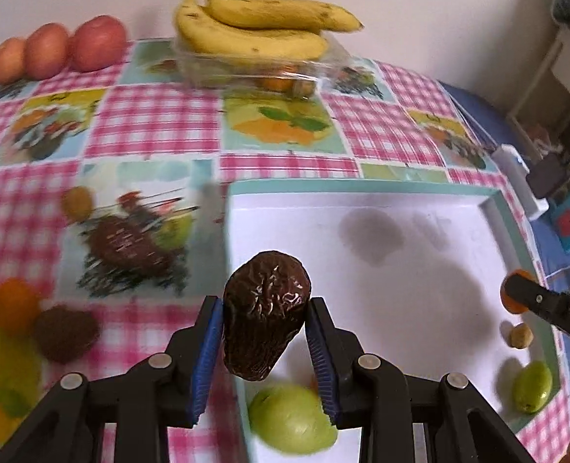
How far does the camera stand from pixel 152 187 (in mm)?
214

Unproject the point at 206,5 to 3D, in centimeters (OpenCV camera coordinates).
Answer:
(-7.6, -23.5, 23.9)

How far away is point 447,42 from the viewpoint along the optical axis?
39.6 centimetres

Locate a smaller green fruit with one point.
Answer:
(532, 386)

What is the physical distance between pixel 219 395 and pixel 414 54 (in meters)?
0.546

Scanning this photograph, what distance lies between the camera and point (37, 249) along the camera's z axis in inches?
6.59

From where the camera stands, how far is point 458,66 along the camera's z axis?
43.9 centimetres

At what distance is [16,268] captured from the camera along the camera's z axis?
15.5 centimetres

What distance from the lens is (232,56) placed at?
24.1 cm

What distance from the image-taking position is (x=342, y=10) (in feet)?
0.881

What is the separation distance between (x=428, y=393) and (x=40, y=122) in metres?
0.364

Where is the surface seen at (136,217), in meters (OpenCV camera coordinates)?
(-0.108, -0.010, 0.201)

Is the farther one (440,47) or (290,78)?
(440,47)

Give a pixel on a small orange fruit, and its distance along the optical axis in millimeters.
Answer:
[15, 304], 123 millimeters

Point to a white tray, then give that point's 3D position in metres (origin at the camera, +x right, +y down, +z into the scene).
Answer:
[354,232], at (0.054, 0.001, 0.231)

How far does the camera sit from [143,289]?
0.580ft

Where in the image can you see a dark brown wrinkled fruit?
[266,321]

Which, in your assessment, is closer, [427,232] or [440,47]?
[427,232]

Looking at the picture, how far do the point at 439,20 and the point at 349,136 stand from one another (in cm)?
33.1

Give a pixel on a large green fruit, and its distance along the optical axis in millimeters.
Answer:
(292, 418), 125 millimeters

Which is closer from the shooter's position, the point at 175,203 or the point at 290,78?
the point at 175,203

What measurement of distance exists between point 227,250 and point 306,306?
2.83 inches
